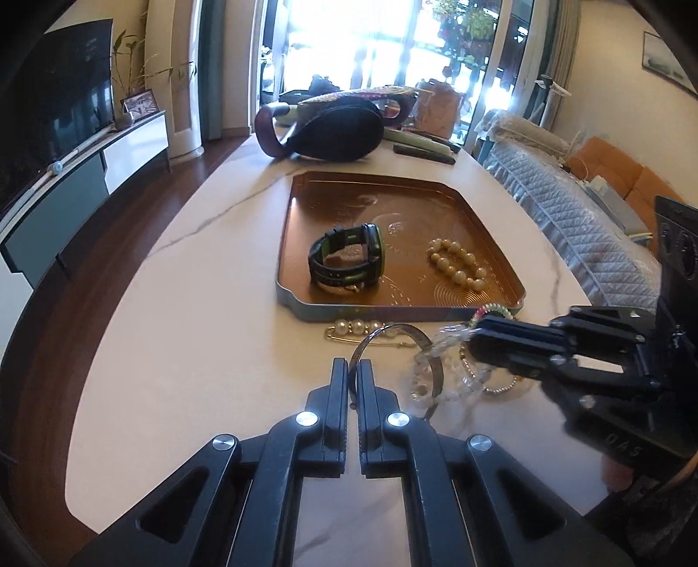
Operator: Can the hand, opened 25 millimetres, get around the green-and-black wristwatch at <367, 272>?
Robot: No
Operator: Of the two, the copper tray at <413, 211> and the green-and-black wristwatch at <367, 272>, which is closest to the camera?
Robot: The green-and-black wristwatch
Operator: Estimate the distance that separates the green-and-black wristwatch at <367, 272> and the copper tray at <413, 211>.
Robot: Approx. 172 millimetres
